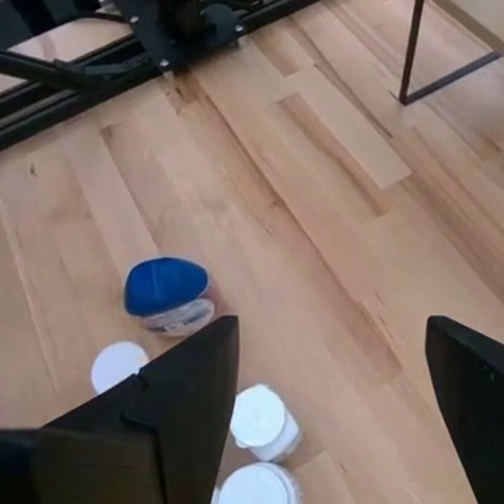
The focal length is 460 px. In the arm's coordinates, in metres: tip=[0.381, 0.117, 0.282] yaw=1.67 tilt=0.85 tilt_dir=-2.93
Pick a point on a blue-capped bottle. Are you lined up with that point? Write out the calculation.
Blue-capped bottle: pixel (165, 291)
Going straight down, the gripper lands at: (354, 448)
Gap right in the image ≈ -0.136 m
Gap up in the image ≈ 0.105 m
Image right, in the arm's axes = (cos(yaw), sin(yaw)) = (cos(1.67), sin(1.67)) = (-0.099, 0.995)
Image up, in the arm's axes = (-sin(yaw), cos(yaw)) = (-0.995, -0.099)
Move = gap right * image right + gap up * image up = -0.136 * (-0.099, 0.995) + 0.105 * (-0.995, -0.099) = (-0.091, -0.146) m
Target = tip + move = (0.381, 0.117) + (-0.091, -0.146) = (0.290, -0.029) m
Length of the move = sqrt((-0.091)^2 + (-0.146)^2) = 0.172 m
Lined up (within 0.02 m)? 0.172 >= 0.02, so no
